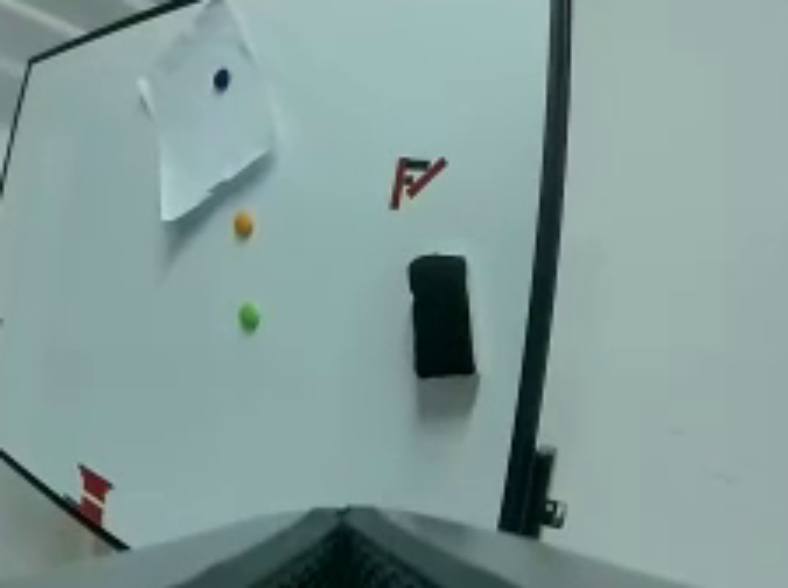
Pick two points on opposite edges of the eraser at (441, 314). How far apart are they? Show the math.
True size ≈ 11.1 cm
Opposite edges: (438, 256), (445, 374)
Size in pixels = √((445 − 438)² + (374 − 256)²) = 118 px
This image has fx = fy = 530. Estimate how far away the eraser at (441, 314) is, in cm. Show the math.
Distance = focal length × true size / size in pixels = 530 × 11.1 / 118 = 49.9 cm
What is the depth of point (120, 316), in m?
0.784
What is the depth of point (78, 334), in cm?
84.2
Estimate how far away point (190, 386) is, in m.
0.679
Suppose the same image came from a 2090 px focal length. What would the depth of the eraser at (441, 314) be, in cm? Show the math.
Distance = focal length × true size / size in pixels = 2090 × 11.1 / 118 = 196.6 cm
